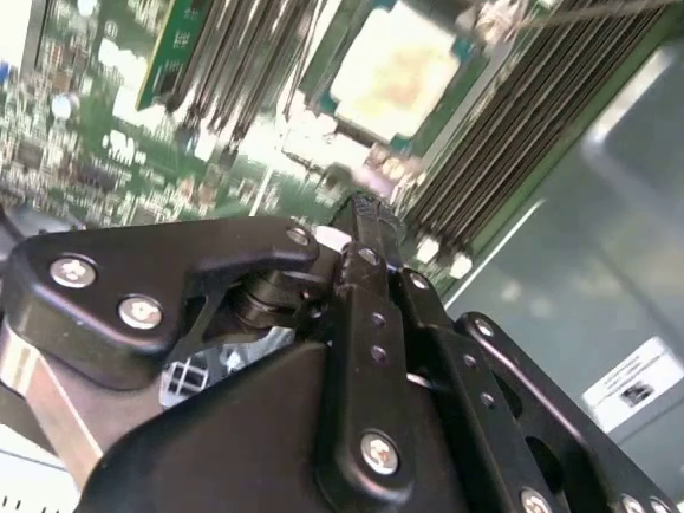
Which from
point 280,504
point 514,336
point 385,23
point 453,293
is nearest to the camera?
point 280,504

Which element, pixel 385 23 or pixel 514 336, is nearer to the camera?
pixel 385 23

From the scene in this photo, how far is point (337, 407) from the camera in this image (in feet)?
0.22

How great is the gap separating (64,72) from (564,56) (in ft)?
0.69

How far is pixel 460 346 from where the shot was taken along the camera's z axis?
9.9 centimetres

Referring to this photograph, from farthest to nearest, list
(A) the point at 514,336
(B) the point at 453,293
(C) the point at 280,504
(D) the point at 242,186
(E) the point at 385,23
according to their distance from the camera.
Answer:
(B) the point at 453,293 → (D) the point at 242,186 → (A) the point at 514,336 → (E) the point at 385,23 → (C) the point at 280,504

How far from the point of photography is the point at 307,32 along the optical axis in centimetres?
18.8

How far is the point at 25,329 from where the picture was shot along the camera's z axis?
6.4 cm

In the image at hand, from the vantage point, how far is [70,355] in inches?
2.52

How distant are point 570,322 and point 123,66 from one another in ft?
0.69

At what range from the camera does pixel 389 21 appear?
18.2 cm

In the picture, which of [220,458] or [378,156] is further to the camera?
[378,156]

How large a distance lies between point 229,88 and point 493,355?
6.09 inches

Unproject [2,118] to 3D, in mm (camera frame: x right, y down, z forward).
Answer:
(-154, -63, 206)

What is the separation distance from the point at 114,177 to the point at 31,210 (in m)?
0.06

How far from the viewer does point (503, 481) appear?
6.8 centimetres

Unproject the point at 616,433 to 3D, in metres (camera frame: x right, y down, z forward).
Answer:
(0.085, 0.055, 0.146)

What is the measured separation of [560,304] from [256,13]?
0.550 ft

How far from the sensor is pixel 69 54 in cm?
19.2

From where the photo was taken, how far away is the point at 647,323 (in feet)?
0.50

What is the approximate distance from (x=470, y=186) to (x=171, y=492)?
0.664ft

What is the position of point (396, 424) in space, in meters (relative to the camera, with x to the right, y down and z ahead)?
(0.008, 0.025, 0.069)

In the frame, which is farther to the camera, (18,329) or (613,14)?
(613,14)
